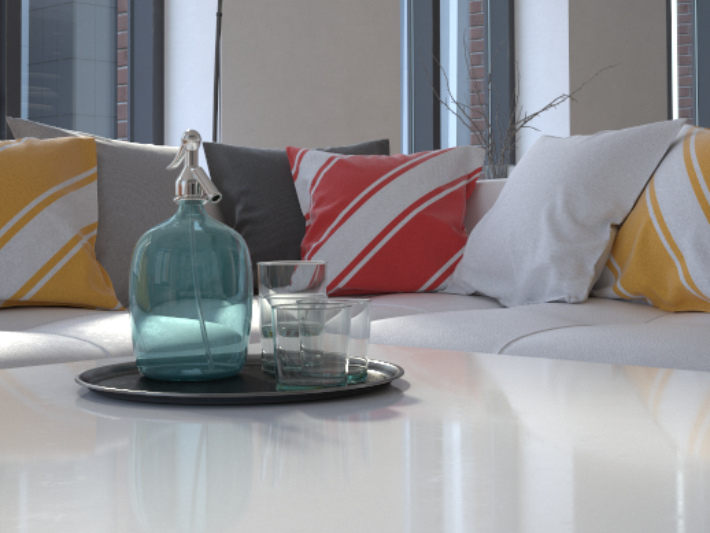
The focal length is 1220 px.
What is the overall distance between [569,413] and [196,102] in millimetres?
3698

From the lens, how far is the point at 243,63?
456cm

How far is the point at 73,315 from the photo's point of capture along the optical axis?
2394mm

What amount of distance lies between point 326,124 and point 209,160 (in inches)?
63.0

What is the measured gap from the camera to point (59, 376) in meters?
1.34

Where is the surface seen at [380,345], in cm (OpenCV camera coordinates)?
(3, 11, 163)

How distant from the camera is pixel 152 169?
291 centimetres

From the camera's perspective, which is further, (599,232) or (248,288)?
(599,232)

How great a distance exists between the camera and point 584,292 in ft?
8.26

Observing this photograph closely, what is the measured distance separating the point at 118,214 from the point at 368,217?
601 millimetres

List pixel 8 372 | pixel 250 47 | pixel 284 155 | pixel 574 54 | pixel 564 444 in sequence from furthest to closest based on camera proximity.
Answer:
pixel 574 54
pixel 250 47
pixel 284 155
pixel 8 372
pixel 564 444

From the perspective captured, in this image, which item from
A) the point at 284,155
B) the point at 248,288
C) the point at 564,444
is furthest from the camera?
the point at 284,155

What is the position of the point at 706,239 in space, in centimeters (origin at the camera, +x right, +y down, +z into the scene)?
(68, -5, 235)

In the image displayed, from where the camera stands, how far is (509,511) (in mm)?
692

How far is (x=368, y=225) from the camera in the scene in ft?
9.73

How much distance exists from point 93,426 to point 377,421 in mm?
229

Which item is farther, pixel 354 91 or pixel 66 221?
pixel 354 91

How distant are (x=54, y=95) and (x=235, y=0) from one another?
2.48ft

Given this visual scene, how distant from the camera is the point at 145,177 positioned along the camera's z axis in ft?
9.44

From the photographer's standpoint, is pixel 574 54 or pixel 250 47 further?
pixel 574 54

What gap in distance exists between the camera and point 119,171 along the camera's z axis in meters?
2.84

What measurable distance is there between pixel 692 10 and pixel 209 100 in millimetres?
4616

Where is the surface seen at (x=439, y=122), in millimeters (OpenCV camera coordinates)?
(414, -706, 5921)
